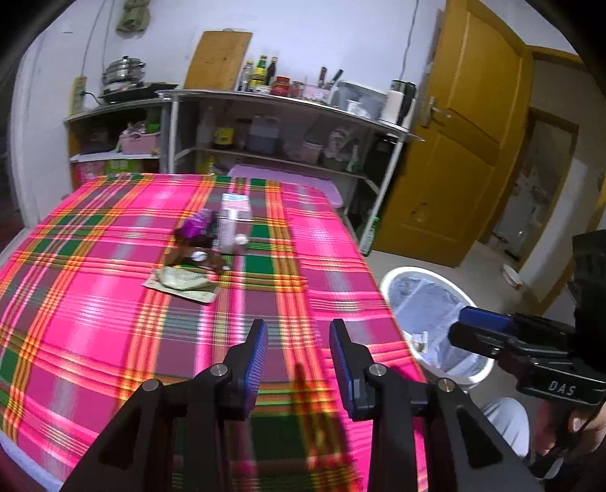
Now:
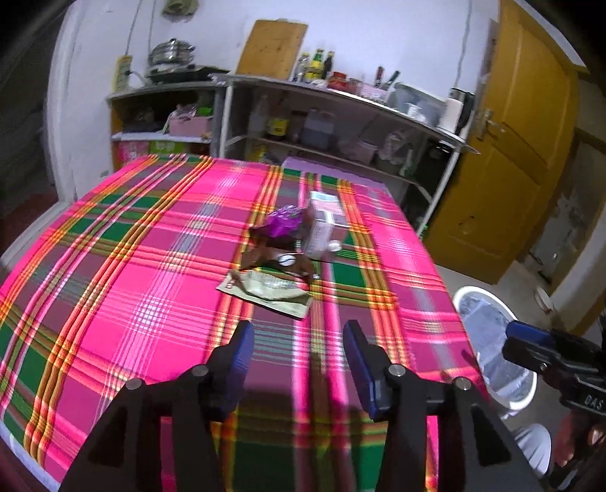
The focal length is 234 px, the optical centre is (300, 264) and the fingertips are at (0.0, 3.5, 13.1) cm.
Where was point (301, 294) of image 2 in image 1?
[206, 283]
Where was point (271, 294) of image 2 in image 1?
[182, 285]
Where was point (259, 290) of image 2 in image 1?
[173, 282]
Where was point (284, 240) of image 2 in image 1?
[199, 239]
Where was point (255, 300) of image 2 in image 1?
[171, 291]
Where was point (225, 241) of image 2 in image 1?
[153, 246]
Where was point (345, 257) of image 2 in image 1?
[258, 250]
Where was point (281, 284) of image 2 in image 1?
[192, 276]
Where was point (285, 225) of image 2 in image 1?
[197, 226]
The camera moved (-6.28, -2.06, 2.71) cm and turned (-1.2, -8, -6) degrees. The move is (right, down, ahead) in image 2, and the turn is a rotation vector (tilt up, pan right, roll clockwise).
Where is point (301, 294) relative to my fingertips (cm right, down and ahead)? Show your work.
Same point in image 1: (206, 283)
Lens distortion: too large to triangulate
Estimated depth: about 20.8 cm
Right of the camera = (x - centre x) * depth / focal length = (301 - 300) * 20.8 / 234 = 0.1 cm
Down from the camera = (y - centre y) * depth / focal length = (294 - 264) * 20.8 / 234 = 2.7 cm
Offset = (right, down, depth) - fingertips = (0.1, 2.7, 20.8) - (0.0, 3.5, 13.1) = (0.1, -0.8, 7.7) cm
Between the fingers? no
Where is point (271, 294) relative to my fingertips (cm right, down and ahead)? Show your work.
Same point in image 1: (182, 285)
Lens distortion: too large to triangulate
Estimated depth: about 19.9 cm
Right of the camera = (x - centre x) * depth / focal length = (271 - 300) * 19.9 / 234 = -2.5 cm
Down from the camera = (y - centre y) * depth / focal length = (294 - 264) * 19.9 / 234 = 2.6 cm
Offset = (right, down, depth) - fingertips = (-2.5, 2.6, 19.9) - (0.0, 3.5, 13.1) = (-2.5, -0.9, 6.8) cm
Between the fingers? no
